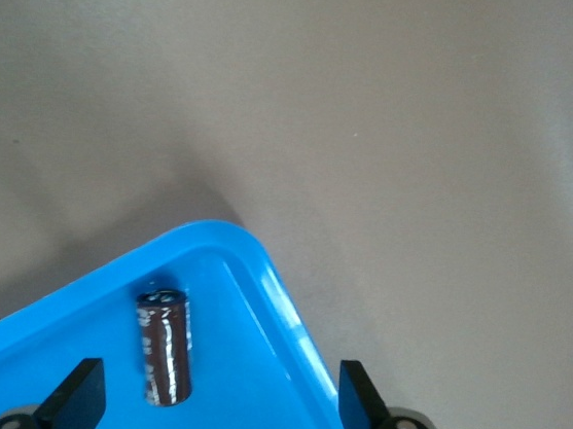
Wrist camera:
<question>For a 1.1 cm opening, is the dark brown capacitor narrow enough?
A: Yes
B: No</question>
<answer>B</answer>
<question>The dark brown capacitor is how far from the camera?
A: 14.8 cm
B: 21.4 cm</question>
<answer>B</answer>
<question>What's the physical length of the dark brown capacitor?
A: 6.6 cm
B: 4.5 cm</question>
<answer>A</answer>
